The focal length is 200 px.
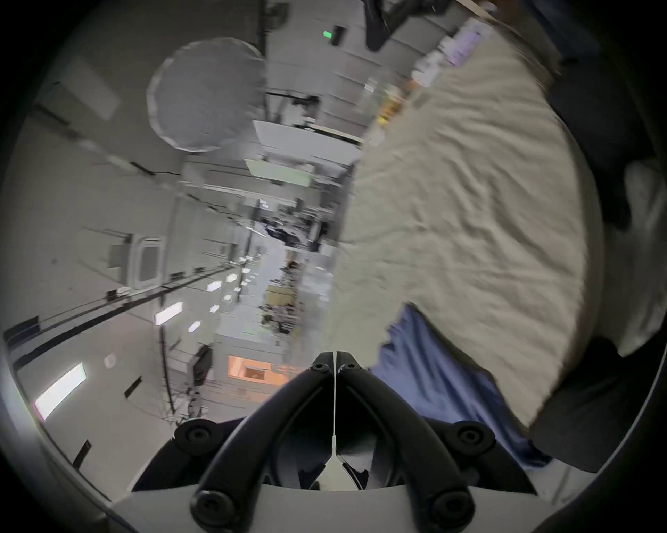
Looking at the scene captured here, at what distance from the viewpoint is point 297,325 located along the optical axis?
615.7 centimetres

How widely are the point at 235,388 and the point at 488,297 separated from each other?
8.54 meters

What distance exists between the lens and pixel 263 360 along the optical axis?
6.66 m

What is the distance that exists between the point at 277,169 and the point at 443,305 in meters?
4.37

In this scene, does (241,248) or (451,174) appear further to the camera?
(241,248)

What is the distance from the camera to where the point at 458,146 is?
30.1 centimetres

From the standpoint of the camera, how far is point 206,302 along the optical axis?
664.7 cm

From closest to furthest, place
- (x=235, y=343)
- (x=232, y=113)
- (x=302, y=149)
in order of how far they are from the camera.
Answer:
(x=232, y=113) → (x=302, y=149) → (x=235, y=343)

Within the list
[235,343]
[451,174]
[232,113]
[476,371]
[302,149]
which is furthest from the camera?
[235,343]

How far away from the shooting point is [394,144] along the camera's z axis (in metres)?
0.58

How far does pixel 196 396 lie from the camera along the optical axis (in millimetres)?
5159

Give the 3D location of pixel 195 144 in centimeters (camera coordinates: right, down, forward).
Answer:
(-96.2, -85.3, 97.3)

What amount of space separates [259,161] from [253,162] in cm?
34.9

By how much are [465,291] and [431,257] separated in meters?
0.11

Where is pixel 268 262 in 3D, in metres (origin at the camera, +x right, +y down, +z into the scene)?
(-2.489, -0.175, 7.296)

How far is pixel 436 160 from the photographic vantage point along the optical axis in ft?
1.21

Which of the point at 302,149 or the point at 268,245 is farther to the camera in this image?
the point at 268,245

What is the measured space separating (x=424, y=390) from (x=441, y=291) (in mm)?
185

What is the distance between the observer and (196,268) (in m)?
6.96

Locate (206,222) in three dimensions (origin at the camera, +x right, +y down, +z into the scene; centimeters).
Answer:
(-517.9, -182.6, 686.0)

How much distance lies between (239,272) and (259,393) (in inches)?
188.76

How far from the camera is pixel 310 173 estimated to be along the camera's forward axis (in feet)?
14.09
